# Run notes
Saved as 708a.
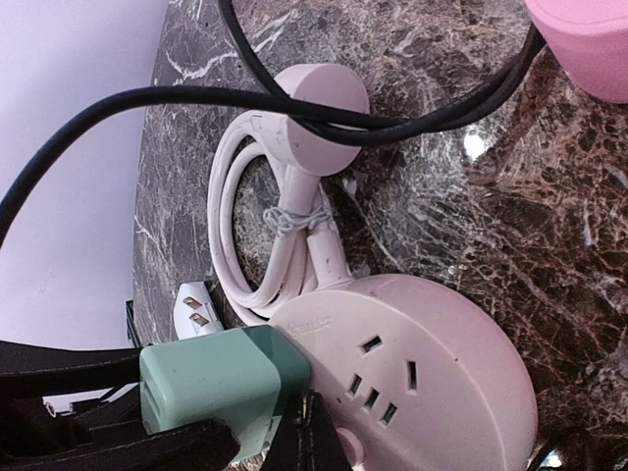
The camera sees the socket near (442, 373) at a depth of 6.6 cm.
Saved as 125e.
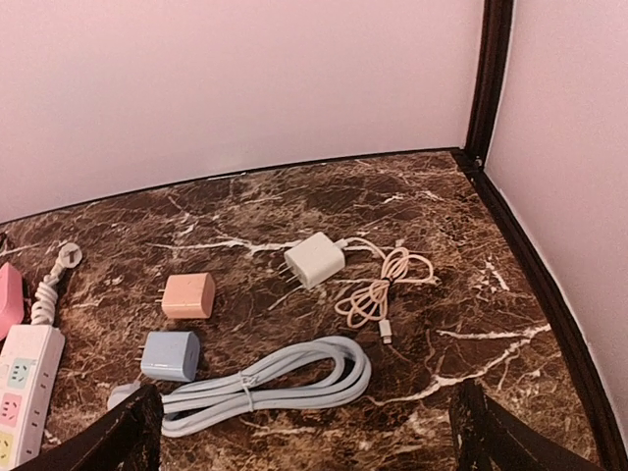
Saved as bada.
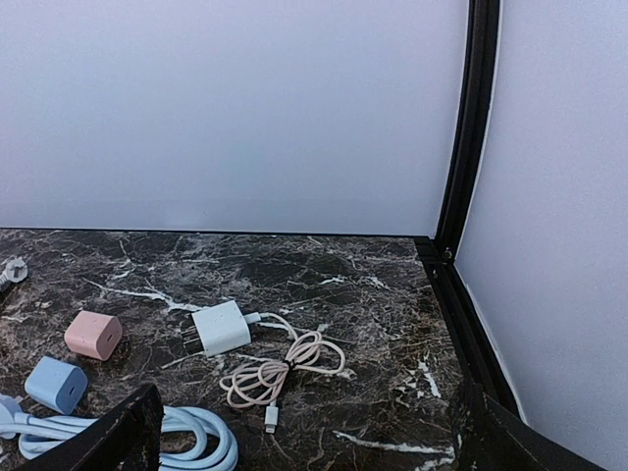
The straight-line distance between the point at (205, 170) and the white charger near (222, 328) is 24.4 cm.
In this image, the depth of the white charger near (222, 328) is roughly 27.2 cm.
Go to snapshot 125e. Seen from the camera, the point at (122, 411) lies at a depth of 7.2 cm.
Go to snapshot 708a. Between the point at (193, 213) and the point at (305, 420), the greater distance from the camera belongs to the point at (193, 213).
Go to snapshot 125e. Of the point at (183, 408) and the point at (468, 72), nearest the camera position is the point at (183, 408).
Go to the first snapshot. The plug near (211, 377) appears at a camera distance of 7.7 cm.
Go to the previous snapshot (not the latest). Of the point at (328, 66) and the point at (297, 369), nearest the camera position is the point at (297, 369).
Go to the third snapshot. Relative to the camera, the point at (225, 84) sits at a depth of 38.0 cm.
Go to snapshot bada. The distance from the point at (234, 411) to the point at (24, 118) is 54.2 cm.
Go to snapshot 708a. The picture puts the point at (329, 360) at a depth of 9.0 cm.
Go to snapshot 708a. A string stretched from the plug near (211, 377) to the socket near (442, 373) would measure 5.5 cm.
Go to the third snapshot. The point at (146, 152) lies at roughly 42.4 cm from the camera.
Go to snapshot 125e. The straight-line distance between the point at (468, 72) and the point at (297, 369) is 44.0 cm.
